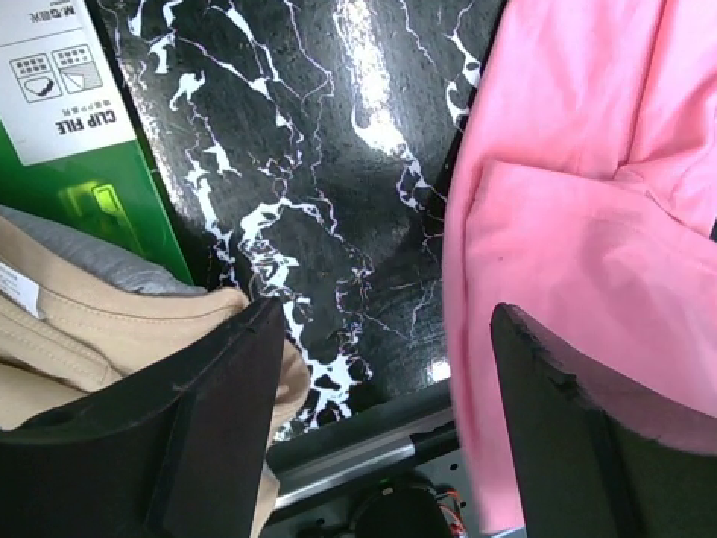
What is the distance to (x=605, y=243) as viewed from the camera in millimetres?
338

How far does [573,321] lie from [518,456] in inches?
9.01

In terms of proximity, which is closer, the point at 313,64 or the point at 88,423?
the point at 88,423

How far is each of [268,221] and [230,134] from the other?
0.051 m

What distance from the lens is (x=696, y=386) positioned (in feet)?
1.100

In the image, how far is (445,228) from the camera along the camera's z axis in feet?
1.096

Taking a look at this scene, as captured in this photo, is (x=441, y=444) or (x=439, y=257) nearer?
(x=439, y=257)

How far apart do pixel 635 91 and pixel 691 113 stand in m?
0.042

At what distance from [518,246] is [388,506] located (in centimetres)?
19.4

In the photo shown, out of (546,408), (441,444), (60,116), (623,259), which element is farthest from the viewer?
(441,444)

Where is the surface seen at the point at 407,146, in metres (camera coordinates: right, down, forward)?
(0.028, -0.069, 0.330)

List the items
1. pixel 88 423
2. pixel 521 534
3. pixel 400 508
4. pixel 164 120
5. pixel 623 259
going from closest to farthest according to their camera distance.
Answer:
pixel 88 423
pixel 164 120
pixel 623 259
pixel 400 508
pixel 521 534

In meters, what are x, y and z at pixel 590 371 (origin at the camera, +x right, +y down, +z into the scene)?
(0.038, 0.017, 0.096)

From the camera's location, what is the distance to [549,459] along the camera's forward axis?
0.326 ft

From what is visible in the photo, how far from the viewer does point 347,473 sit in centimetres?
41.9

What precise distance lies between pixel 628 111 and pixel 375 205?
16.3cm

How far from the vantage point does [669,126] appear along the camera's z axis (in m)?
0.348

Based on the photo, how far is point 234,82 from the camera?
0.295 m

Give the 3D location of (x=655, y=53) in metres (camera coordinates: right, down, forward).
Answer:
(0.175, -0.127, 0.331)

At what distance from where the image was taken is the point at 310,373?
0.377 m

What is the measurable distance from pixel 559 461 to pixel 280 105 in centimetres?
25.1

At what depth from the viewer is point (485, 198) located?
1.074 feet

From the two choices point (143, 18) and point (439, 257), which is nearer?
point (143, 18)
